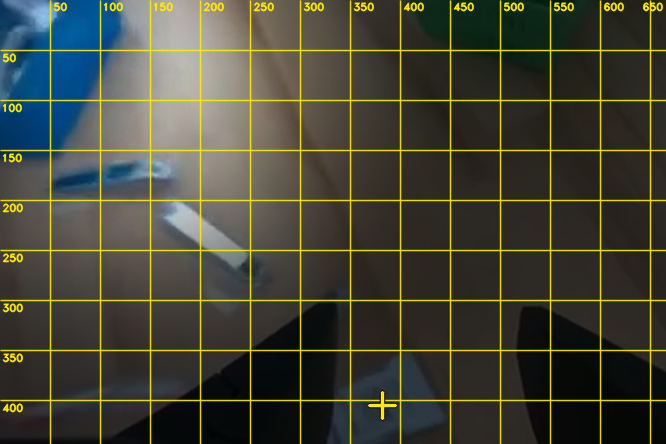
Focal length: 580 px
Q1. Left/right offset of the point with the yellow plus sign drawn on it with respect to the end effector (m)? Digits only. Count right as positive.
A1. -0.012

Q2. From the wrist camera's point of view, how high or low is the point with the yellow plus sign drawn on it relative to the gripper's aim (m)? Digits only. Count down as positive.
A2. 0.109

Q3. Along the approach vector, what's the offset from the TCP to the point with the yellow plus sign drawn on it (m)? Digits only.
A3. 0.116

